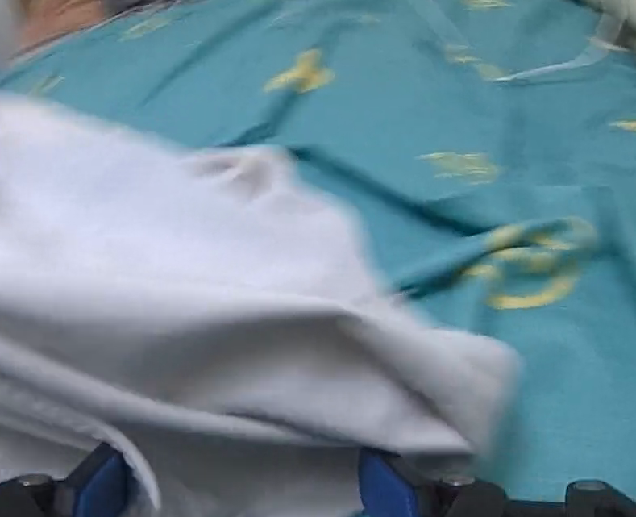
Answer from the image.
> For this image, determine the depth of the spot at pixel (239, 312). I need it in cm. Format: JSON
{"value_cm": 12.5}
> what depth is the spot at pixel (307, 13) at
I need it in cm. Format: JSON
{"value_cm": 70.9}
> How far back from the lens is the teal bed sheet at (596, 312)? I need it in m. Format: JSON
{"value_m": 0.268}
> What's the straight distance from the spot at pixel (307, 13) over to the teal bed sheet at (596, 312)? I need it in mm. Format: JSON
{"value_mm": 569}
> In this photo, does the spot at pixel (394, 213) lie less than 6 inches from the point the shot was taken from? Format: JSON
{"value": false}
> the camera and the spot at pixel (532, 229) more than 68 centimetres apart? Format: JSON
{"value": false}
